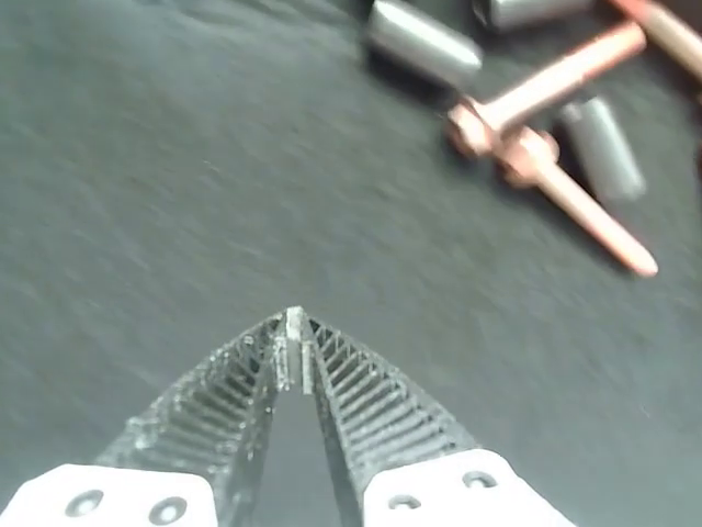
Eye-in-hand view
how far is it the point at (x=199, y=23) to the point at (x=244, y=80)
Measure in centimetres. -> 2.2
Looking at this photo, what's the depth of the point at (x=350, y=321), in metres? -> 0.183
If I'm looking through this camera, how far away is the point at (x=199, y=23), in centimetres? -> 16.0
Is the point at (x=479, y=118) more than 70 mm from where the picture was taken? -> Yes
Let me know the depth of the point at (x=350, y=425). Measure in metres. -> 0.092
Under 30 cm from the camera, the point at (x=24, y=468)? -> Yes
